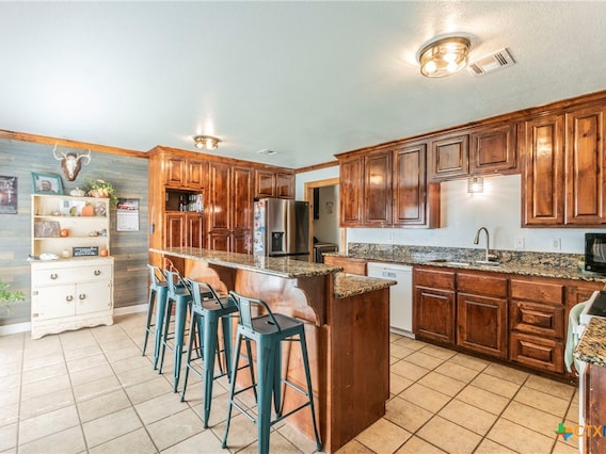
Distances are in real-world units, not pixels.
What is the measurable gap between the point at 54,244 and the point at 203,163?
2.16 meters

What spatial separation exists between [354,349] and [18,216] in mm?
4236

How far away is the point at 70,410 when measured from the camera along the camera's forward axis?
219cm

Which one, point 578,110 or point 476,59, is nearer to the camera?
point 476,59

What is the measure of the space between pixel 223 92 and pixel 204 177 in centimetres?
242

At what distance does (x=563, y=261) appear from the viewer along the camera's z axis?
292cm

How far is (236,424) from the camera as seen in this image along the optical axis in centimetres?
204

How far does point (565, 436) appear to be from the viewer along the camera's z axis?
6.24 feet

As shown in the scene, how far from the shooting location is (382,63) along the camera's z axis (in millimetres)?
2020

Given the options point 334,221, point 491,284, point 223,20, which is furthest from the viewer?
point 334,221

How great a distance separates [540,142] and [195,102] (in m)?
3.07

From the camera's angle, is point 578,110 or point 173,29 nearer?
point 173,29

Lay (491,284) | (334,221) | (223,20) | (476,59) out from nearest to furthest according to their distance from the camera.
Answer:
(223,20) < (476,59) < (491,284) < (334,221)

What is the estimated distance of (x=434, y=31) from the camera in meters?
1.67

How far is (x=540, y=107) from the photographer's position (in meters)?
2.73

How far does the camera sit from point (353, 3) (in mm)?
1483

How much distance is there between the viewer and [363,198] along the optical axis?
4302 mm

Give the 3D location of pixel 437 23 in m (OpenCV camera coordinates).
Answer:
(0.70, -1.05, 1.61)

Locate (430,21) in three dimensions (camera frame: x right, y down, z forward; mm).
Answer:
(653, -1051, 1597)

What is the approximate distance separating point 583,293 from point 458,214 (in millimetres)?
1455

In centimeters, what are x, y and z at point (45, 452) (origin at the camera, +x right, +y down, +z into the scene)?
(-147, 129, 179)

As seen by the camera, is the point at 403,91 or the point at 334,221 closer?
the point at 403,91

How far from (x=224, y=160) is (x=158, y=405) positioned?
3541 millimetres
